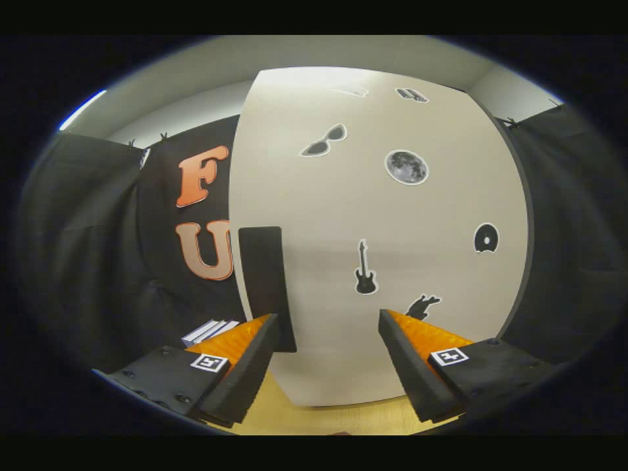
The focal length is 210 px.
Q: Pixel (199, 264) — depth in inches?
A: 31.7
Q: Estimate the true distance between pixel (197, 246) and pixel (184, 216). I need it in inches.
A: 6.6
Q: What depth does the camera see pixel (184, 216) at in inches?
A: 32.2
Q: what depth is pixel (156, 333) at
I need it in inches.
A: 28.3
